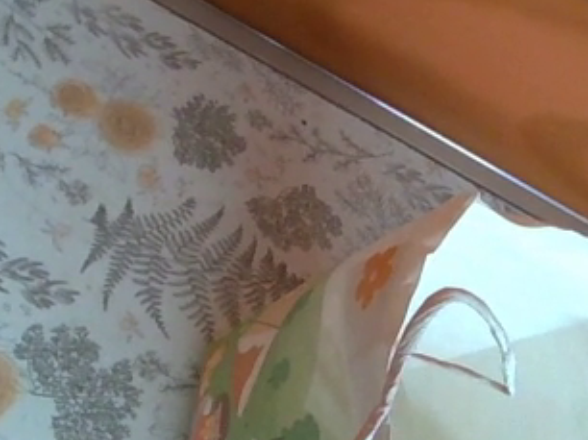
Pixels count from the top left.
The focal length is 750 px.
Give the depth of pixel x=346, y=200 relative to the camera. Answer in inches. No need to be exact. 23 in from the camera.
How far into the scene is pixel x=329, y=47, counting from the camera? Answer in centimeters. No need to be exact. I'd say 62 cm.
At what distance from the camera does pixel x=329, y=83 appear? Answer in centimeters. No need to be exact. 63 cm.
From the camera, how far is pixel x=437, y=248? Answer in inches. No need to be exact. Close to 10 in.
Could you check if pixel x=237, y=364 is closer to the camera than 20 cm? no
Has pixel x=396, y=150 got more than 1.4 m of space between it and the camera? no
